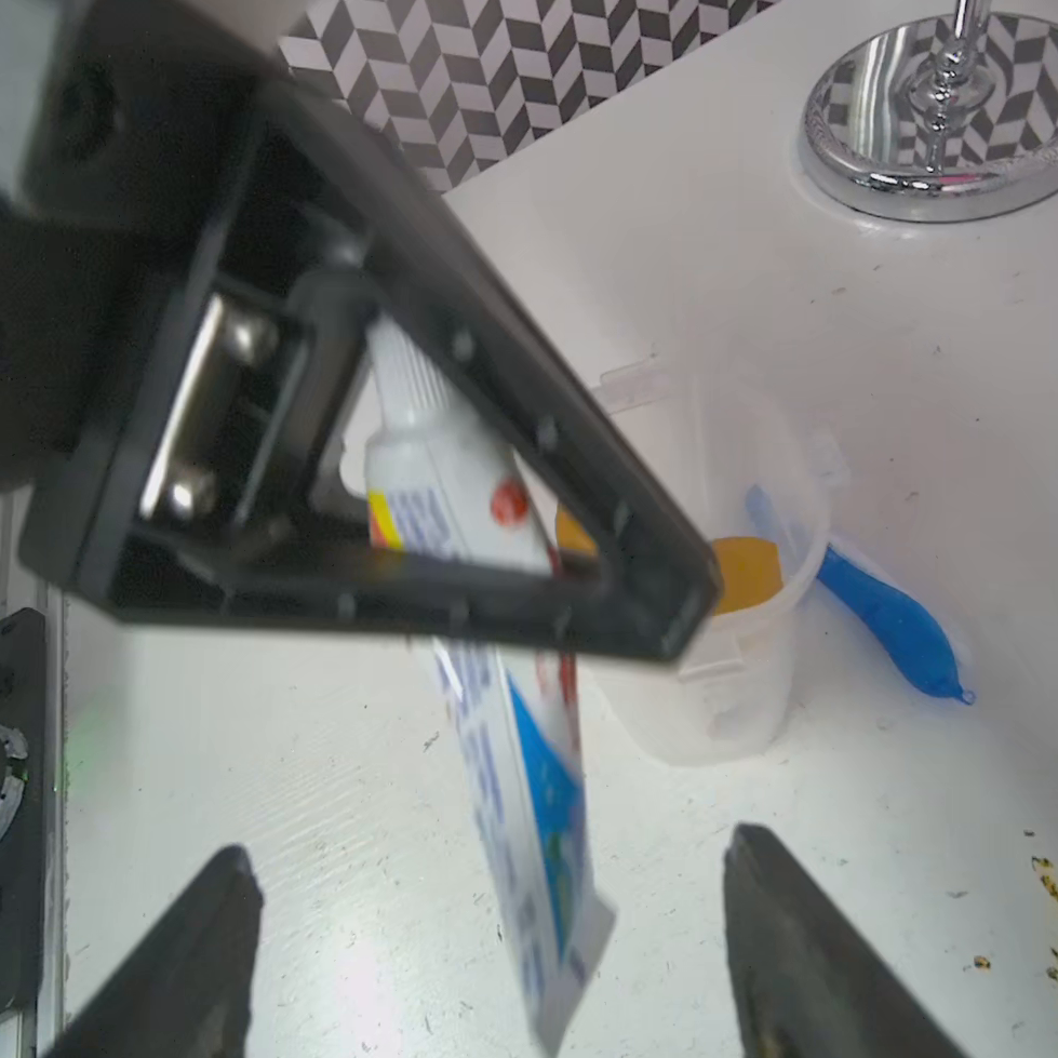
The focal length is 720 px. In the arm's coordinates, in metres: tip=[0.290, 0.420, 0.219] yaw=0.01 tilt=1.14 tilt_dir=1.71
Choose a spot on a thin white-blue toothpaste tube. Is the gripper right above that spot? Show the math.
Thin white-blue toothpaste tube: at (524, 772)
Where the gripper would land: (619, 995)
Offset right in the image: about 0.007 m (measured in the arm's xy plane; from this camera angle, the point appears left of the landing spot)
Offset up in the image: about 0.015 m
Image right, in the arm's axes = (cos(yaw), sin(yaw)) = (cos(0.01), sin(0.01)) = (1.000, 0.010)
Image up, in the arm's axes = (-sin(yaw), cos(yaw)) = (-0.010, 1.000)
Move = offset right * image right + offset up * image up = 0.007 * (1.000, 0.010) + 0.015 * (-0.010, 1.000) = (0.007, 0.015) m
New position = tip + move = (0.290, 0.420) + (0.007, 0.015) = (0.297, 0.435) m
Length of the move = sqrt(0.007^2 + 0.015^2) = 0.017 m
Lined up (within 0.02 m)? 0.017 < 0.02, so yes
